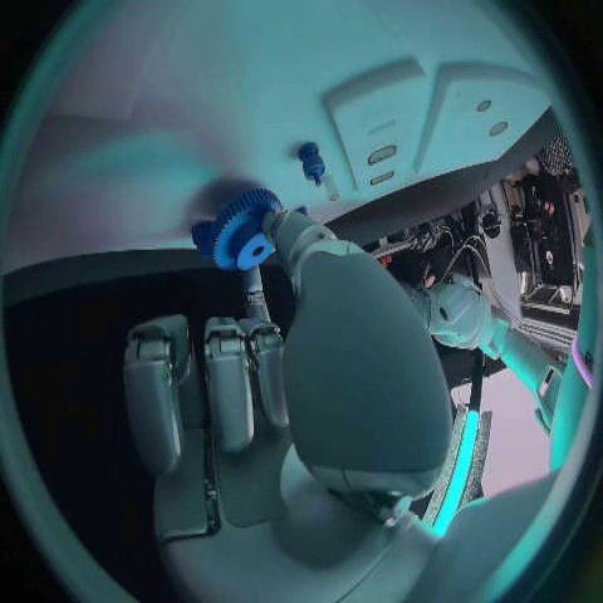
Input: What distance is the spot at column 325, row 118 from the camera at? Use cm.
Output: The camera is 7.2 cm from the spot at column 325, row 118.
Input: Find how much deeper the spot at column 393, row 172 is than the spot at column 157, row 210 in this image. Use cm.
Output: It's 4.6 cm farther away.
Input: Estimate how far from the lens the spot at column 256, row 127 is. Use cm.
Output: Looks like 6.6 cm.
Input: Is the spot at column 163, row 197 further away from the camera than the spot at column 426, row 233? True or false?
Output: False
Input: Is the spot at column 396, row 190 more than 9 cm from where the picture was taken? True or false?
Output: True
